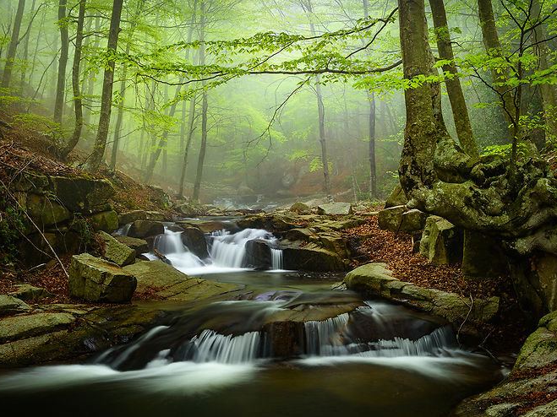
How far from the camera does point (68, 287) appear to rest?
5.95 metres

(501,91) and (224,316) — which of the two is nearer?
(224,316)

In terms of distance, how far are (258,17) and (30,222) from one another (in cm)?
1729

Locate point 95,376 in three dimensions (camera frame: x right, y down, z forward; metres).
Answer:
(-2.35, 2.17, 4.21)

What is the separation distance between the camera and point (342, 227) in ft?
35.9

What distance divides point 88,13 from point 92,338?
25170mm

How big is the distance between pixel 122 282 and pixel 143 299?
818mm

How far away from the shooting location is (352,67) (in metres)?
6.86

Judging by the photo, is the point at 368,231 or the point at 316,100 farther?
the point at 316,100

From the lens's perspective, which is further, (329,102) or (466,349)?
(329,102)

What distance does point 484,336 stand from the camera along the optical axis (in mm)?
4875

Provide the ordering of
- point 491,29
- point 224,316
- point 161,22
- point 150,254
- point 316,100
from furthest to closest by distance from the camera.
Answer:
point 316,100 → point 161,22 → point 150,254 → point 491,29 → point 224,316

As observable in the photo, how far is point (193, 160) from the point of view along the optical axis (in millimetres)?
38839

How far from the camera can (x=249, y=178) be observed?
1401 inches

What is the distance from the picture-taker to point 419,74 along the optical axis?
5114 millimetres

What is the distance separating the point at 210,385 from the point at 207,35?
24.9 meters

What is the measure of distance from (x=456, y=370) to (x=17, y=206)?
8.03 metres

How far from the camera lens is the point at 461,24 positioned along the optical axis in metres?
29.6

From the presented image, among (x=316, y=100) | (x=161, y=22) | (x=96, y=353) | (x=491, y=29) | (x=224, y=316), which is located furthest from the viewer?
(x=316, y=100)

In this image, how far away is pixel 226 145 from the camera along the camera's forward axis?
3785 centimetres

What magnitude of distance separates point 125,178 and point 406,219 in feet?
45.7

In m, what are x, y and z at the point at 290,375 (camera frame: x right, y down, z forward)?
(0.15, 2.16, 4.24)

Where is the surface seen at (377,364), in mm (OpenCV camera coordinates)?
(1372, 2163, 4552)
